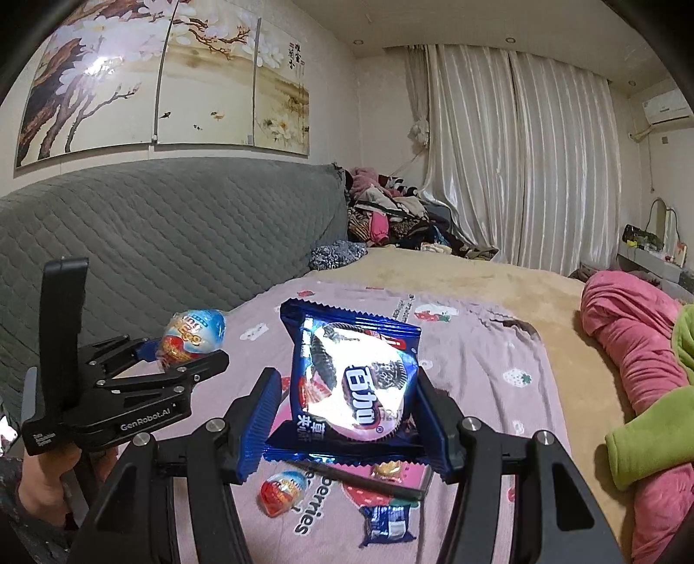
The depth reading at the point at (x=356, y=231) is 179.8 cm.
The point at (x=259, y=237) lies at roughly 109.1 cm from the camera.
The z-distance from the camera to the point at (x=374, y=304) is 89.8 cm.
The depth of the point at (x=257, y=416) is 7.7 cm.
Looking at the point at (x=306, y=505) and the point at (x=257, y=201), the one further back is the point at (x=257, y=201).
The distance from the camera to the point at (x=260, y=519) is 27.0 cm.
